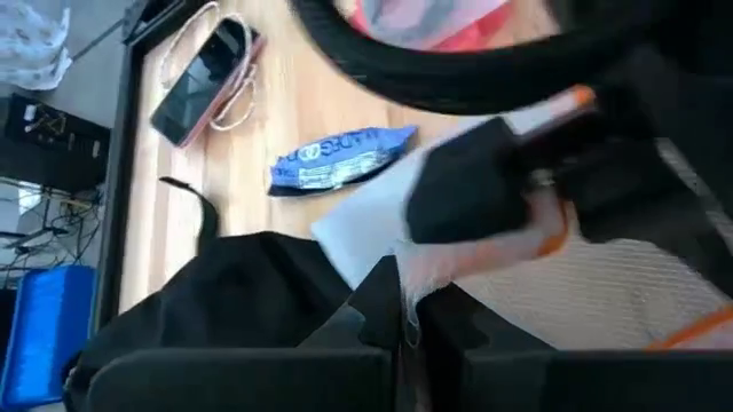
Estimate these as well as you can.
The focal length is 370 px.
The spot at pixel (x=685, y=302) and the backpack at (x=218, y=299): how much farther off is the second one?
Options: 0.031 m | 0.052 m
0.052 m
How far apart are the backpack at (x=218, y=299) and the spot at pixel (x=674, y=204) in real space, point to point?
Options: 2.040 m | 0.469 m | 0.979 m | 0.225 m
0.225 m
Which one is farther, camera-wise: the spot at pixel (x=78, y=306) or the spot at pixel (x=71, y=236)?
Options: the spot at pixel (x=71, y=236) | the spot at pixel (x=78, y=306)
the spot at pixel (x=71, y=236)
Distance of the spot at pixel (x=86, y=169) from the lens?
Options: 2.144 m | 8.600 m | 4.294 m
2.144 m
